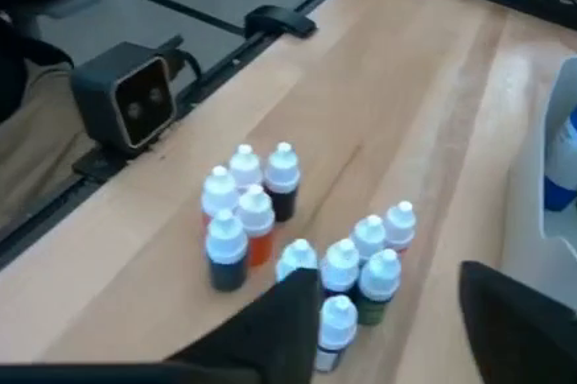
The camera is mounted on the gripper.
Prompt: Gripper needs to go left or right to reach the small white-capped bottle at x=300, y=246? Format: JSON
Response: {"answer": "left"}

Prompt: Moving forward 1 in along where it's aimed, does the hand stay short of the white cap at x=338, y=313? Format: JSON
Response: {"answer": true}

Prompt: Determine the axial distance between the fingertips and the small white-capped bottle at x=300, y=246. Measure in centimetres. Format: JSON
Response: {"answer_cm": 6.2}

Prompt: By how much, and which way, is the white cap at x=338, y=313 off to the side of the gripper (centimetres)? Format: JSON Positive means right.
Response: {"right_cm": -1.5}

